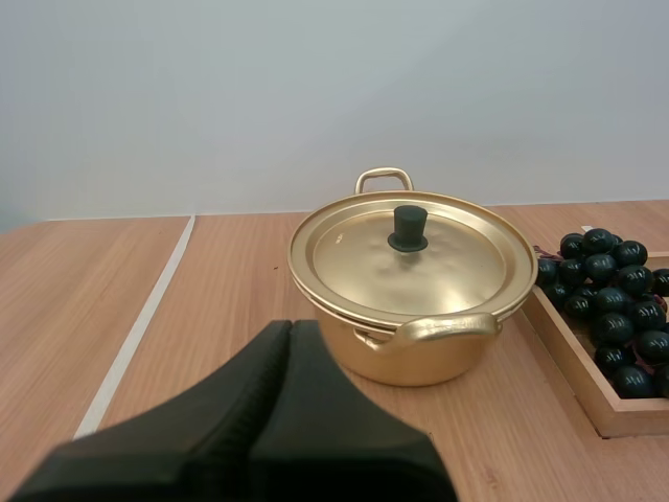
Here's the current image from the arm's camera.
(1) Give me the depth of the spot at (188, 189).
Solution: 48.2 centimetres.
(2) The spot at (504, 377) is how far from the camera?
Solution: It's about 28.6 centimetres away.
(3) how far between the spot at (385, 33) and the spot at (89, 47)
Solution: About 29.0 centimetres, straight-line.
(4) Which lies at the greater depth: the spot at (446, 215) or the spot at (89, 47)?
Solution: That's the spot at (89, 47).
(5) What's the distance from my viewpoint to the spot at (441, 151)?
Solution: Maybe 47.0 centimetres.
(6) What is the direct line distance between the spot at (188, 189) and the spot at (504, 377)?
Solution: approx 39.0 centimetres
(7) Compute the depth of the spot at (385, 33) in camera coordinates.
Solution: 39.8 centimetres, roughly.
